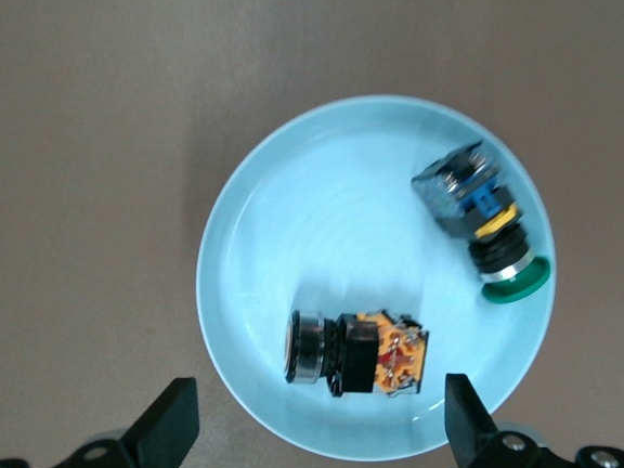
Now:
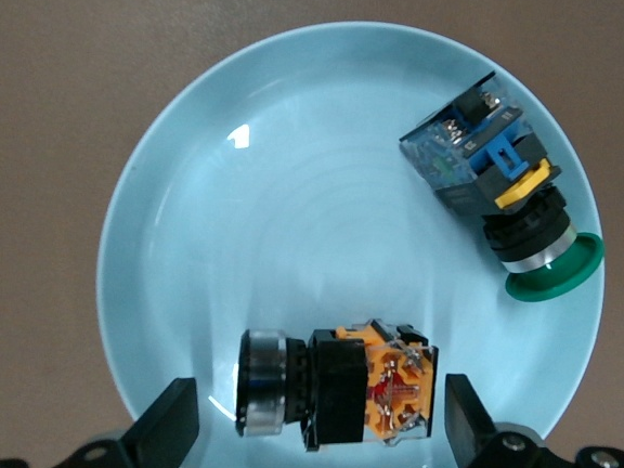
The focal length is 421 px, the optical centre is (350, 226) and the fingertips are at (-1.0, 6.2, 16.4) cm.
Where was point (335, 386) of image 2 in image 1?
[356, 353]
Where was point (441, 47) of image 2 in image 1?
[446, 117]
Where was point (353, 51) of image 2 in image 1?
[381, 114]
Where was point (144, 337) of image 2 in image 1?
[222, 311]
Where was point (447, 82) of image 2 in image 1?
[450, 138]
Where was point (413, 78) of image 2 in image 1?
[425, 134]
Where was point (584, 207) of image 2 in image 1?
[541, 236]
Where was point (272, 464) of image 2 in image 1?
[304, 408]
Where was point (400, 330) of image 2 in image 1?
[402, 318]
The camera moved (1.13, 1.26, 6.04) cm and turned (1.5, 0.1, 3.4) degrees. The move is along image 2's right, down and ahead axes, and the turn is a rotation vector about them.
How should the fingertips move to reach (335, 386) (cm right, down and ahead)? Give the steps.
Same point in image 1: (356, 353)
Lens distortion: small
Corrected for the turn = (356, 353) rotated by (-1.5, -0.1, -3.4) degrees = (363, 365)
Parallax in x = 363 - 335 = 28 px
Pixels from centre = 363 - 350 = 13 px
Depth = (focal length × move right - pixels from centre × move ahead) / parallax = (421 × 1.13 - 13 × 6.04) / 28 = (475.73 - 78.52) / 28 = 397.21 / 28 = 14.2 cm
Right of the camera = (x - centre x) × depth / focal length = (335 - 350) × 14.2 / 421 = -0.5 cm
Down from the camera = (y - centre y) × depth / focal length = (386 - 226) × 14.2 / 421 = 5.4 cm
Offset = (right, down, depth) - fingertips = (-0.5, 5.4, 14.2) - (-1.0, 6.2, 16.4) = (0.5, -0.8, -2.2) cm
Would the fingertips close on that exact spot? yes
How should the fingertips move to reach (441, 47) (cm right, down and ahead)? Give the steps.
Same point in image 1: (446, 117)
Lens distortion: small
Corrected for the turn = (446, 117) rotated by (-1.5, -0.1, -3.4) degrees = (438, 123)
Parallax in y = 123 - 47 = 76 px
Pixels from centre = 123 - 226 = -103 px
Depth = (focal length × move down - pixels from centre × move ahead) / parallax = (421 × 1.26 - (-103) × 6.04) / 76 = (530.46 - (-622.12)) / 76 = 1152.58 / 76 = 15.2 cm
Right of the camera = (x - centre x) × depth / focal length = (441 - 350) × 15.2 / 421 = 3.3 cm
Down from the camera = (y - centre y) × depth / focal length = (47 - 226) × 15.2 / 421 = -6.5 cm
Offset = (right, down, depth) - fingertips = (3.3, -6.5, 15.2) - (-1.0, 6.2, 16.4) = (4.3, -12.7, -1.2) cm
Would the fingertips close on that exact spot? no
